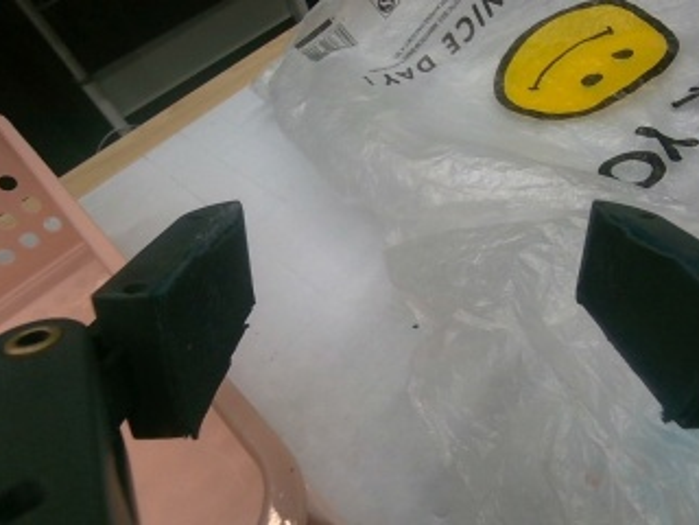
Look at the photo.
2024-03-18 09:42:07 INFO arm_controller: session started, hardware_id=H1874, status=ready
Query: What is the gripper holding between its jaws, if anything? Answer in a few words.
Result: Nothing, the jaws are open
Query: Tell me the distance between the spot at pixel (51, 79) and the bag at (538, 252).
Result: approximately 1.584 meters
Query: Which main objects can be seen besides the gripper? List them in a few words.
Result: Clear plastic bag, pink basket
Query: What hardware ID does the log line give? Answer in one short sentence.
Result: The hardware ID is H1874.
Query: Along the viewing direction, how far away is the spot at pixel (455, 127)?
Result: approximately 0.271 meters
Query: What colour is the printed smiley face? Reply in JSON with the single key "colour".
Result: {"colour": "yellow"}
Query: Verify: the spot at pixel (673, 270) has smaller depth from the camera than the bag at (538, 252). True or false?
Result: true
